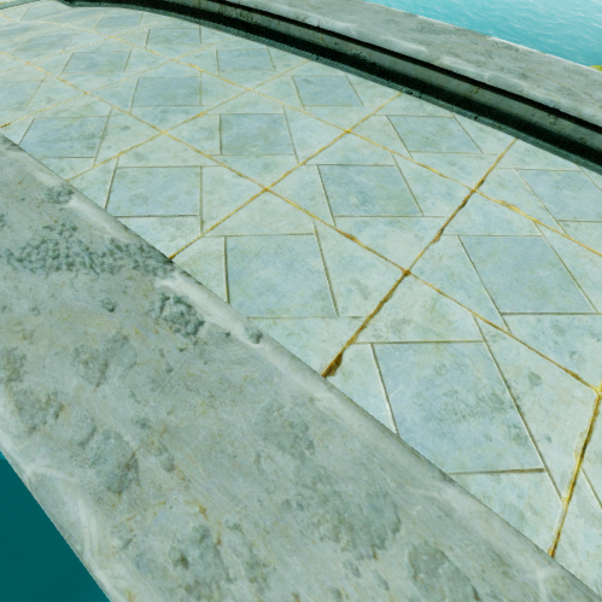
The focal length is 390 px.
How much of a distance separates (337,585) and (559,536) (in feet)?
2.92

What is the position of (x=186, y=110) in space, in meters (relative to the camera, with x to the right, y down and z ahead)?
(-0.83, -1.38, 2.66)

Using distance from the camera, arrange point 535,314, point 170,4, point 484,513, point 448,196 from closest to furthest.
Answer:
point 484,513, point 535,314, point 448,196, point 170,4

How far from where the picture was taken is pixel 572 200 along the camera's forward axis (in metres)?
2.38

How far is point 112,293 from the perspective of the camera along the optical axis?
4.23ft

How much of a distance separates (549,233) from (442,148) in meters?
0.86

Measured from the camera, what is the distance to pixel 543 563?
100 centimetres

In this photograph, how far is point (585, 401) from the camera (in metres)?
1.65

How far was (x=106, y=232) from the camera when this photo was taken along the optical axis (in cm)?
145

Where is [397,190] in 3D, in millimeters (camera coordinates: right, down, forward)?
(565, -661, 2268)

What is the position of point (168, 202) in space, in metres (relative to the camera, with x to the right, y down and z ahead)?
(-0.73, -0.55, 2.06)

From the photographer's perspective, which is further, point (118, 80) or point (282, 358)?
point (118, 80)

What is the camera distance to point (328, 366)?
1587mm

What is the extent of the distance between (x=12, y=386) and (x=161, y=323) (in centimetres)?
43

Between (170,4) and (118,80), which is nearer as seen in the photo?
(118,80)

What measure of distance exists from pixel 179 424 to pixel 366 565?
1.88ft

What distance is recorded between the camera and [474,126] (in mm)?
2762

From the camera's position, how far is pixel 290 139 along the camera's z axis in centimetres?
250

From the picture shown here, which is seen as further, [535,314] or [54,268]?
[535,314]

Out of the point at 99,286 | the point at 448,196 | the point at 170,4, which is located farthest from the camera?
the point at 170,4

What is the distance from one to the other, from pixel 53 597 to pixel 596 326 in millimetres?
12229

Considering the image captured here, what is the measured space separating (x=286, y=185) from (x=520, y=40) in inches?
1641

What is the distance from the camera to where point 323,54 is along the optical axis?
3.18 meters
